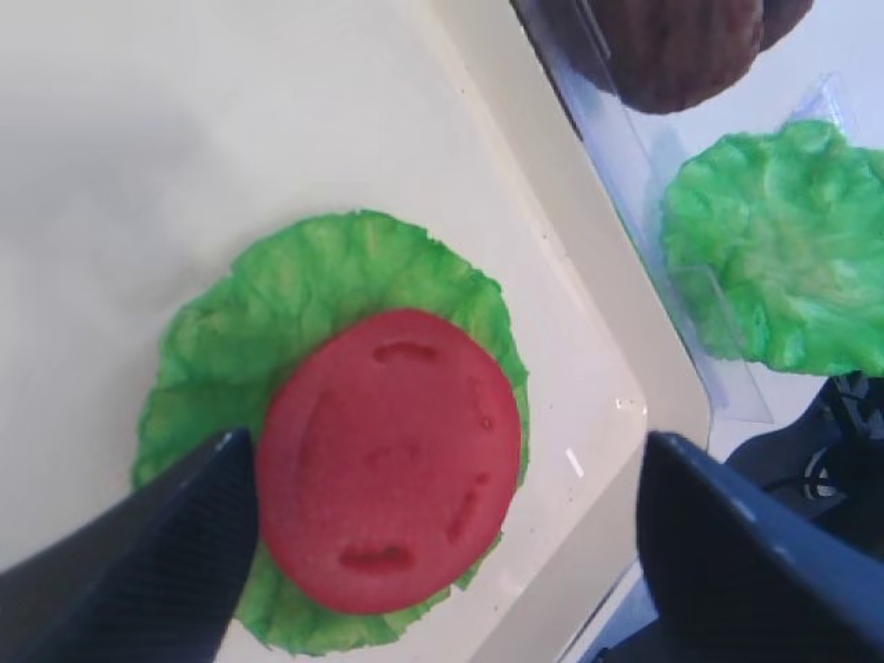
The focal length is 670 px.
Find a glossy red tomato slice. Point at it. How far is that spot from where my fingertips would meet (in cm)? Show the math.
Where the fingertips would meet: at (448, 456), depth ~ 12.1 cm
Glossy red tomato slice: at (391, 448), depth ~ 17.4 cm
Ahead = object depth - fingertip depth = 17.4 - 12.1 = 5.3 cm
Right of the fingertips ~ -1.4 cm
Down from the fingertips ~ 1.0 cm
Distance = sqrt(ahead**2 + right**2 + down**2) = sqrt(5.3**2 + (-1.4)**2 + 1.0**2) = 5.6 cm
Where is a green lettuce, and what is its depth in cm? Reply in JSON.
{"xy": [778, 210], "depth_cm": 26.0}
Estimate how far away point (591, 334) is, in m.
0.270
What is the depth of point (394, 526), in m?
0.173
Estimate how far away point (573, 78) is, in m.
0.253
